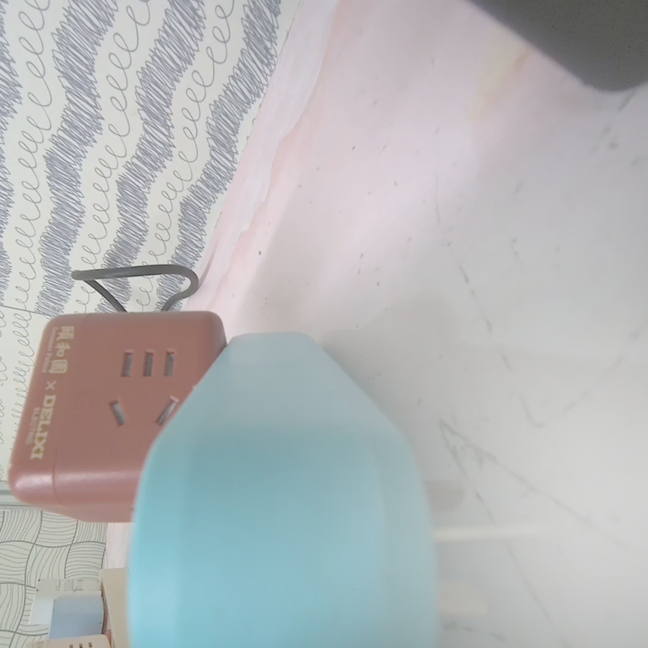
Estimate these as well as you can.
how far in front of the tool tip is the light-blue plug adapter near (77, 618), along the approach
0.16m

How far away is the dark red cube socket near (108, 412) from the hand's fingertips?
0.06m

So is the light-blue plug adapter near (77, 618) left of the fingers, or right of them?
left

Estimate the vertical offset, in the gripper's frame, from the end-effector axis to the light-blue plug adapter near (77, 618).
down 0.27m

